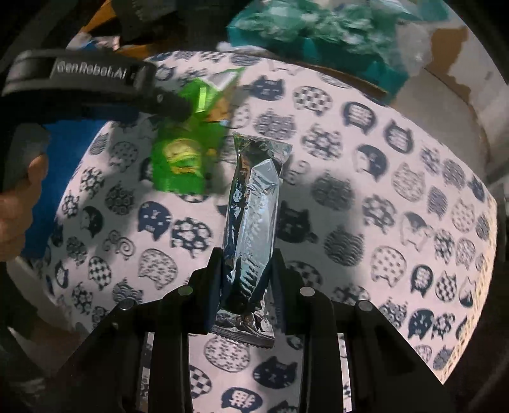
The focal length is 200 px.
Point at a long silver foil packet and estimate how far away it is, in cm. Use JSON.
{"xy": [251, 214], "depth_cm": 11.5}
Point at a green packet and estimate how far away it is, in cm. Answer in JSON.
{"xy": [184, 151], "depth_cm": 14.3}
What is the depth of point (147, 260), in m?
0.170
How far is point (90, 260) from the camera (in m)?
0.168
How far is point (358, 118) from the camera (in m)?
0.166
